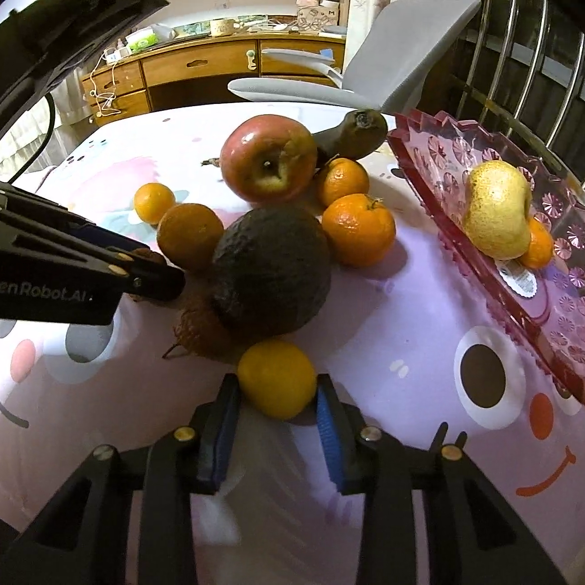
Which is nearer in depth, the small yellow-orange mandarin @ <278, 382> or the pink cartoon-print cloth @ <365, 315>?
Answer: The small yellow-orange mandarin is closest.
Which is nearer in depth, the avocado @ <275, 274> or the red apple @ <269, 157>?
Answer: The avocado is closest.
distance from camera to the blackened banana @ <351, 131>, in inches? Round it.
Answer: 5 inches, roughly.
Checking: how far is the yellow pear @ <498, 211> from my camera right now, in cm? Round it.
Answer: Estimated at 13 centimetres.
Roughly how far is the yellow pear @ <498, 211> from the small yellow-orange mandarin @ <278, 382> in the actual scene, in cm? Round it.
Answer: About 17 centimetres.
